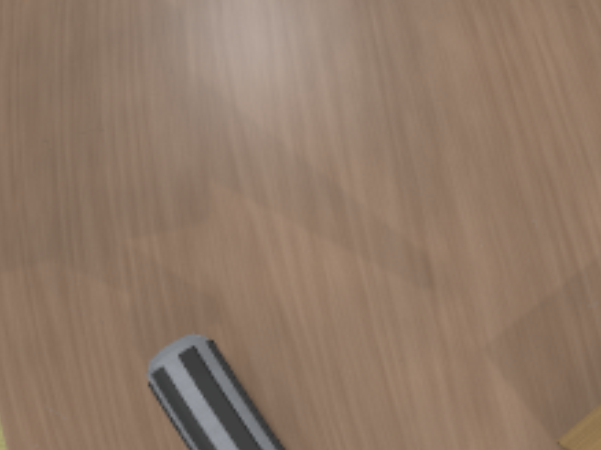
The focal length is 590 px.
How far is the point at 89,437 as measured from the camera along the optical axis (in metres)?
0.211

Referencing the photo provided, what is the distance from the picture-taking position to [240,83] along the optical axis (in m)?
0.226

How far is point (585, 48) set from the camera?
0.207 m

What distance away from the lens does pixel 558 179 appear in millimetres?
198

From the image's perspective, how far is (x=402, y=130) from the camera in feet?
0.694

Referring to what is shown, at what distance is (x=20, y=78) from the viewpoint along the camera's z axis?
0.247 metres
